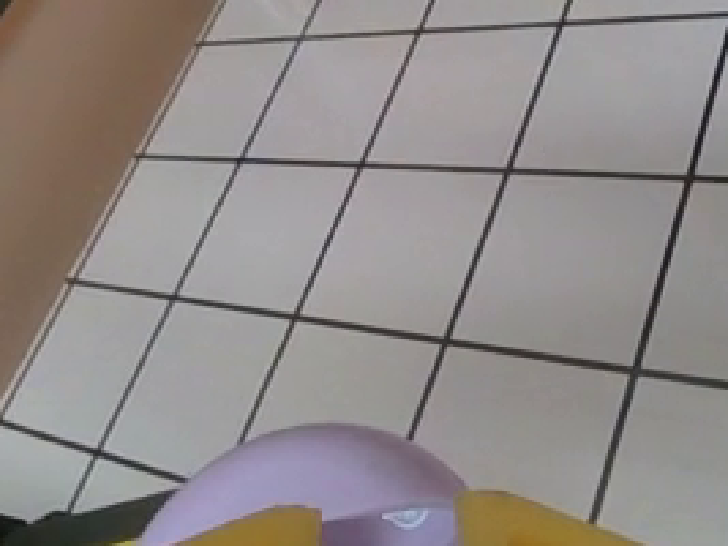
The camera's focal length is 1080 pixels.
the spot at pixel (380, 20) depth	69 centimeters.
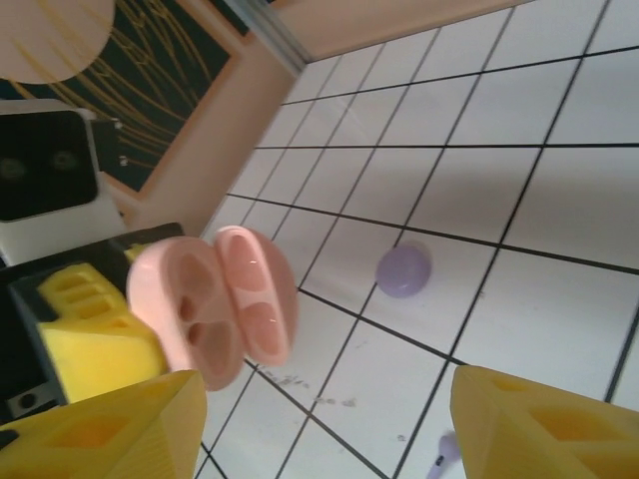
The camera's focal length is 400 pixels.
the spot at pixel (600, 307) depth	25 centimeters.
